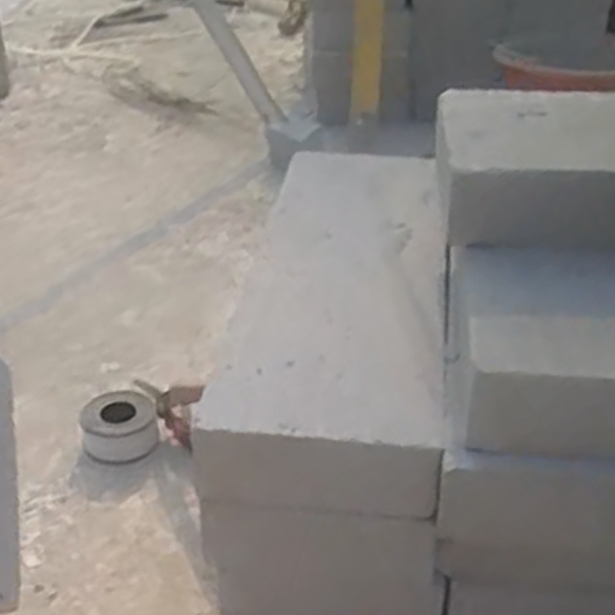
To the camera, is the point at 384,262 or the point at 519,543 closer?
the point at 519,543

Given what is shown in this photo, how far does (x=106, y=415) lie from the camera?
1.069 metres

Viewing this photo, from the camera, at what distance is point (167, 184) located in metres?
1.817

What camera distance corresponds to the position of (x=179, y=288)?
1421 mm

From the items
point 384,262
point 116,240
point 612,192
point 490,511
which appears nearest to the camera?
point 490,511

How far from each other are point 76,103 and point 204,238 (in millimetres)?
785

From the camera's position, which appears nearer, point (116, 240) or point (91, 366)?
point (91, 366)

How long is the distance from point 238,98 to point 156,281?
88.2 cm

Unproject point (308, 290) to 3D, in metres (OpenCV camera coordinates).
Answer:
(0.001, -0.017, 0.933)

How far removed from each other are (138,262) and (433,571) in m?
0.877

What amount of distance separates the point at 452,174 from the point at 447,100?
15.2 centimetres

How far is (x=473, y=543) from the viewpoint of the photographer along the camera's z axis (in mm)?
751

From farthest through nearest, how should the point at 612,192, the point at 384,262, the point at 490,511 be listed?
1. the point at 384,262
2. the point at 612,192
3. the point at 490,511

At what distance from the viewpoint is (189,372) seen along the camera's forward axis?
1216 mm

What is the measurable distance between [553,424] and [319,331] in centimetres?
26.1

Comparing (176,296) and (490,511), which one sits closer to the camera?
(490,511)

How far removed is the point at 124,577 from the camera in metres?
0.902

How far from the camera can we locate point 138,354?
1252mm

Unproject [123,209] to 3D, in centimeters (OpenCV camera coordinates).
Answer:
(-32.5, -17.3, 169.1)

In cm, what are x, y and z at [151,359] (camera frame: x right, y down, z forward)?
(-20.4, 6.9, 123.8)

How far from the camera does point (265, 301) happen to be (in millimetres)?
898

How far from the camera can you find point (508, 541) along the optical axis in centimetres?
73.9

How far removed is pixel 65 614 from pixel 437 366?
1.355 ft
